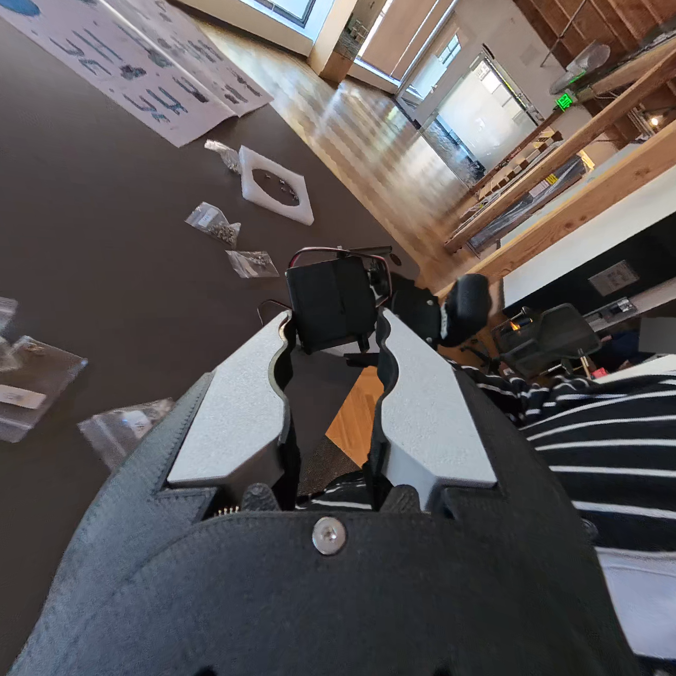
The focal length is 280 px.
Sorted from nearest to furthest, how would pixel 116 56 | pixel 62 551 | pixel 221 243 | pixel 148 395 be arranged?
pixel 62 551, pixel 148 395, pixel 221 243, pixel 116 56

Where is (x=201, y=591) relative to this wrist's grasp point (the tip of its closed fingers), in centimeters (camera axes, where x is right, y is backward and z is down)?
(-2.0, 10.9, 5.4)

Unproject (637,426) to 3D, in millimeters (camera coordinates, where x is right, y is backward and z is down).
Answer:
(236, -224, 70)

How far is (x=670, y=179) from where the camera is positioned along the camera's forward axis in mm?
3774

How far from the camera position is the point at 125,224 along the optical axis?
0.925ft

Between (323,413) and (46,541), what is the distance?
0.21 metres

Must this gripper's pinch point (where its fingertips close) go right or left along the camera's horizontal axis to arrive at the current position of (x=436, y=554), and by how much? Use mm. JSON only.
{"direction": "right", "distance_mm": 17}

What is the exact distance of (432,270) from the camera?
3.74 meters

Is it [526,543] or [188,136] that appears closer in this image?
[526,543]

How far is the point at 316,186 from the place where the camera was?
571 mm

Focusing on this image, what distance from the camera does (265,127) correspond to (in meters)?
0.57

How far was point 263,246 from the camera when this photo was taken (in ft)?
1.27

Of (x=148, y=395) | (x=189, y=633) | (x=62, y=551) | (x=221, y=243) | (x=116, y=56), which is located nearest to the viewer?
(x=189, y=633)

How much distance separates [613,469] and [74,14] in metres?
0.78

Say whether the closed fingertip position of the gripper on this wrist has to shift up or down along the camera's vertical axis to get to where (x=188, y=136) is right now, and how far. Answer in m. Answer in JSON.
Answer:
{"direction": "up", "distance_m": 0.276}

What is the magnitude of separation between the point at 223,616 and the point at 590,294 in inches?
212.69

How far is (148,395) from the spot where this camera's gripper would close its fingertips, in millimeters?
174

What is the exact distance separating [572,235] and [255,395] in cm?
619.9

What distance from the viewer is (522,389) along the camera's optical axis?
38.6cm

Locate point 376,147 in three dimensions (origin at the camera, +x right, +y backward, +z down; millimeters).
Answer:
(677, -4978, -3340)

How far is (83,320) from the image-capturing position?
22.1 centimetres

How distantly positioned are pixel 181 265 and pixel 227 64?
0.60 metres

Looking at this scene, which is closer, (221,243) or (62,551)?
(62,551)

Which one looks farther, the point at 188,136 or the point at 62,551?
the point at 188,136

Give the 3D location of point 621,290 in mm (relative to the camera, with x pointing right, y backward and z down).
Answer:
(3862, -3867, -651)

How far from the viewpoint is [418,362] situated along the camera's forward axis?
97mm

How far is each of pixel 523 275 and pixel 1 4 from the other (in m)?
5.96
